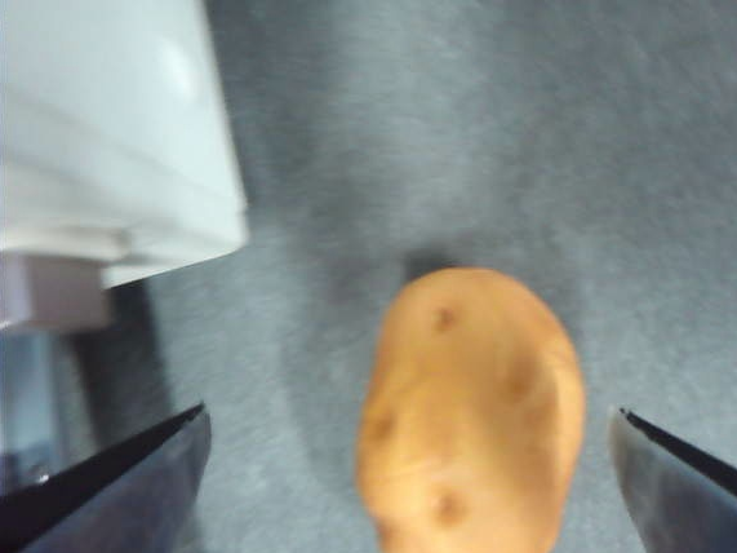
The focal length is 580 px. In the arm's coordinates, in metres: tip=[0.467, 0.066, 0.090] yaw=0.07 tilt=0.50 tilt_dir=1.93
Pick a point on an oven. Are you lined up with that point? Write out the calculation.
Oven: pixel (114, 128)
Spot straight below the gripper: (429, 416)
Gap right in the picture: about -0.063 m
Gap up in the picture: about 0.062 m
Picture right, in the arm's axes = (cos(yaw), sin(yaw)) = (cos(0.07), sin(0.07)) = (0.998, 0.070)
Picture up, in the arm's axes = (-sin(yaw), cos(yaw)) = (-0.070, 0.998)
Move = gap right * picture right + gap up * picture up = -0.063 * (0.998, 0.070) + 0.062 * (-0.070, 0.998) = (-0.067, 0.057) m
Target = tip + move = (0.467, 0.066) + (-0.067, 0.057) = (0.400, 0.123) m
Length of the move = sqrt((-0.067)^2 + 0.057^2) = 0.088 m
Lined up (within 0.02 m)? 0.088 >= 0.02, so no
